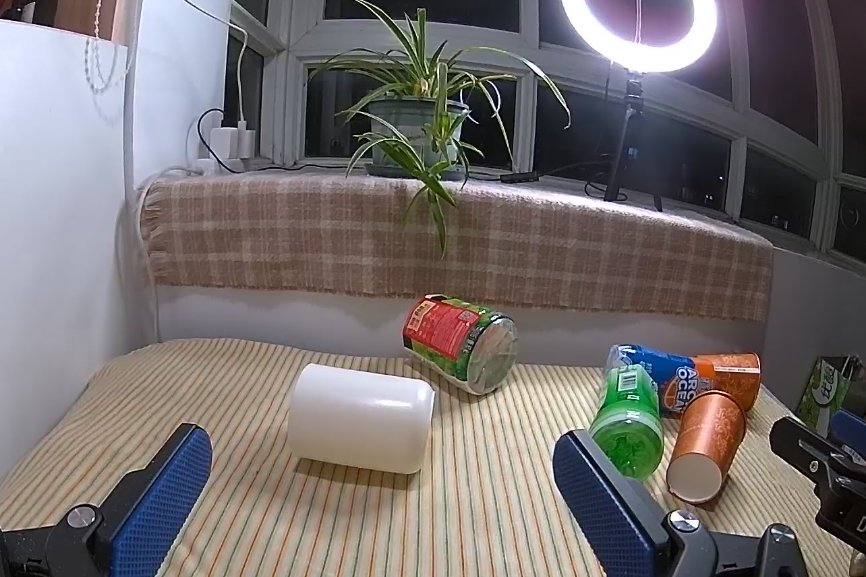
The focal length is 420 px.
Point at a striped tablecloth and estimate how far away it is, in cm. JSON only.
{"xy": [377, 561], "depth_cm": 21.8}
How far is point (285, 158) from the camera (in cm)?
114.4
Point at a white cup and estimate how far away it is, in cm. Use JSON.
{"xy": [360, 418], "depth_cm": 27.1}
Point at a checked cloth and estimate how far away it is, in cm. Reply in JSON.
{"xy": [478, 252], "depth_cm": 46.3}
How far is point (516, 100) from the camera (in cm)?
106.9
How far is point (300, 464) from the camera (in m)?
0.297
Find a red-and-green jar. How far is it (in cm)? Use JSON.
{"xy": [460, 346], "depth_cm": 37.2}
